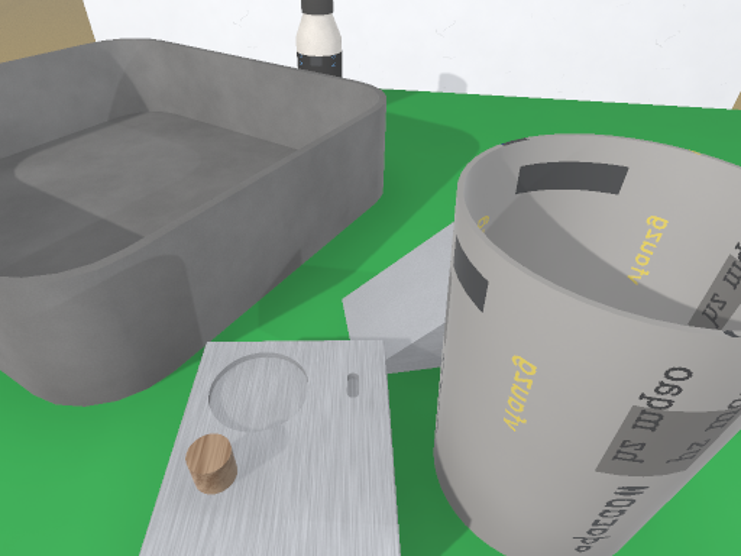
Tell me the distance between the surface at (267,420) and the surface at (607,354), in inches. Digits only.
5.2
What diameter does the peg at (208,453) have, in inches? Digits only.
0.6
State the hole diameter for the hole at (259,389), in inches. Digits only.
1.6
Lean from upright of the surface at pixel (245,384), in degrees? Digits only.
90
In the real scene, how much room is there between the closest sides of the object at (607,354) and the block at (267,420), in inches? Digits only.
0.7
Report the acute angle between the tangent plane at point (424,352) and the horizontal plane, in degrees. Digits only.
90
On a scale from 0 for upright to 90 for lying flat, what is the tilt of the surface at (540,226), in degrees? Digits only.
3
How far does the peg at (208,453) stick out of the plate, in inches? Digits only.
0.5
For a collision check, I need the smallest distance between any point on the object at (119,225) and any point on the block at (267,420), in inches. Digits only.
1.0
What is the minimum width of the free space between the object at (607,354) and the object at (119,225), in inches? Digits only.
4.9
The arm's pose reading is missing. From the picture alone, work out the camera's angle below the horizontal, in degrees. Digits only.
39
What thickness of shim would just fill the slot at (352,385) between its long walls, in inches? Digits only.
0.2
